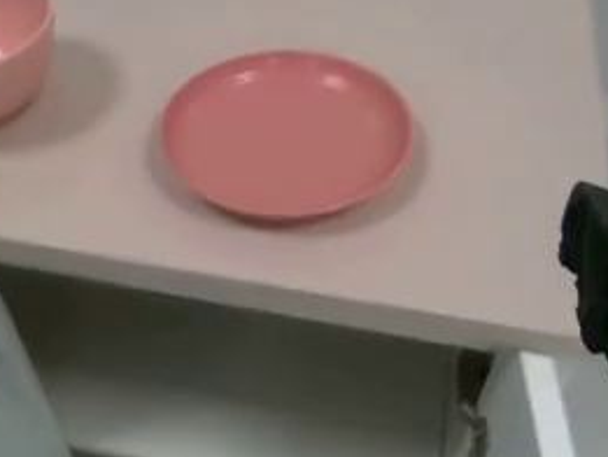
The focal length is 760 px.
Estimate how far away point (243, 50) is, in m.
0.596
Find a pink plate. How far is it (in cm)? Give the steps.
Pixel: (285, 122)
Opposite edges: (164, 136), (411, 136)
Size in pixels = 411 − 164 = 247 px
True size ≈ 16.4 cm
Depth = focal length × true size / size in pixels = 760 × 16.4 / 247 = 50.5 cm
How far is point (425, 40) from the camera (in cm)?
58.6
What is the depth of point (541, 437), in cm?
38.5
